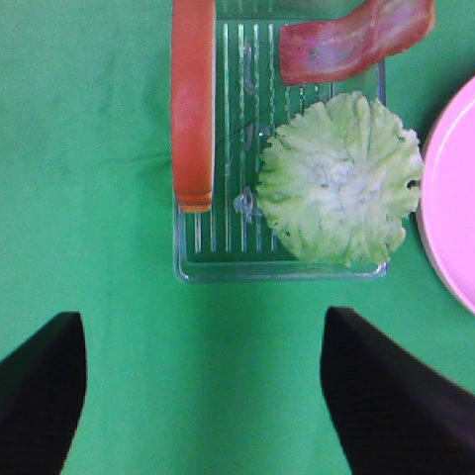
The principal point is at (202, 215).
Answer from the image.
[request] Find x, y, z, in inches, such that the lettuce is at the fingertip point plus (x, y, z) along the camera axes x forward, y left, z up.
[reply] (8.2, -3.7, 2.4)
